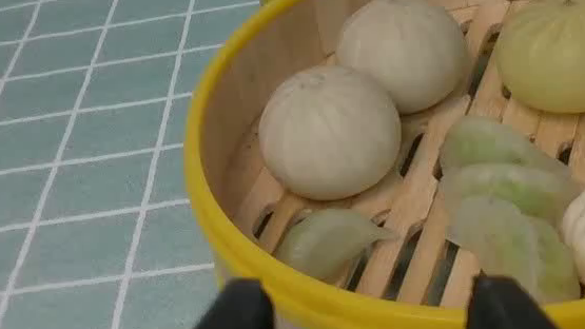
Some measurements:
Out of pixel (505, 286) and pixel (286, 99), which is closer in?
pixel (505, 286)

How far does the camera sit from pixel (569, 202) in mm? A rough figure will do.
291

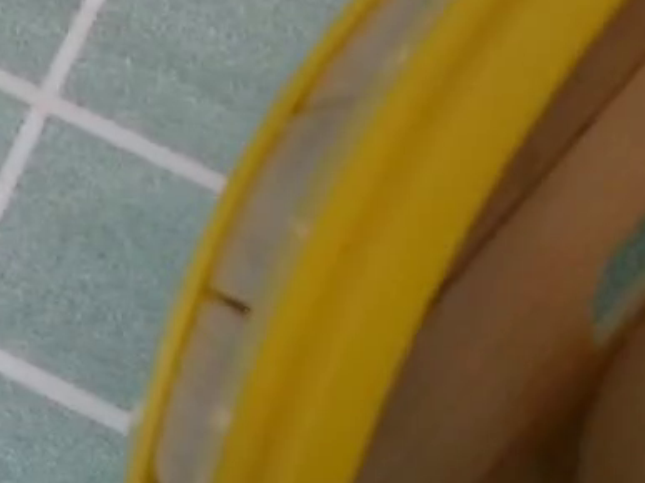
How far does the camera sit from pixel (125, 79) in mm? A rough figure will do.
225

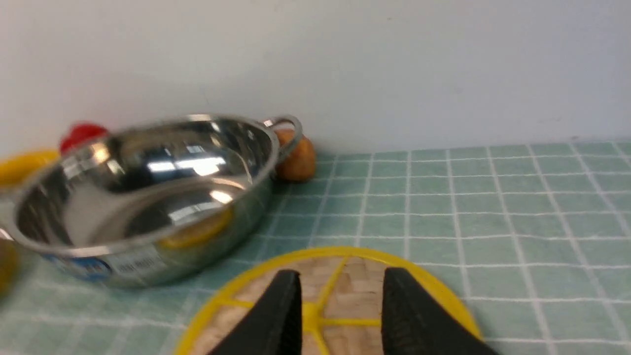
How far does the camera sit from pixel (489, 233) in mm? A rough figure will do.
423

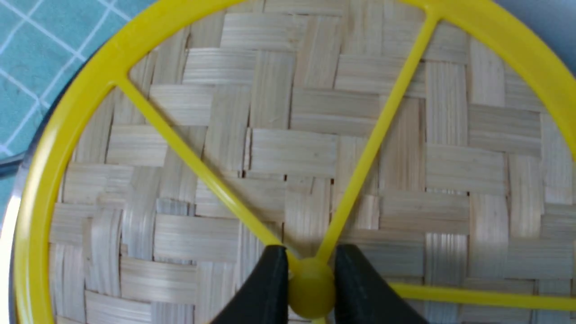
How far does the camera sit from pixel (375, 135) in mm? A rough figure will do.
122

